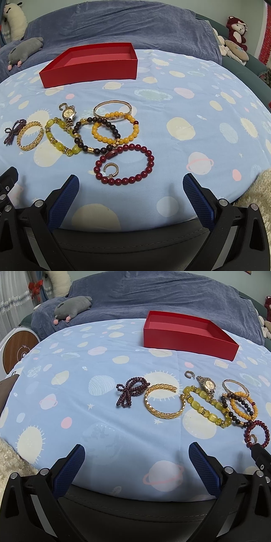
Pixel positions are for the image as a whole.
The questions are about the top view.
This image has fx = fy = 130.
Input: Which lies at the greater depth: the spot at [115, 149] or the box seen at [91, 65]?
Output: the box seen at [91, 65]
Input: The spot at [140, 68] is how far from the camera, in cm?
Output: 32.9 centimetres
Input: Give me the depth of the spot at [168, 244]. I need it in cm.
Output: 9.1 centimetres
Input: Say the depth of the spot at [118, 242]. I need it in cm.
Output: 9.2 centimetres
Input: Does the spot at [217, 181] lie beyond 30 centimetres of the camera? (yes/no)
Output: no
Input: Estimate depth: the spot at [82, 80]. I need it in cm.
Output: 26.6 centimetres
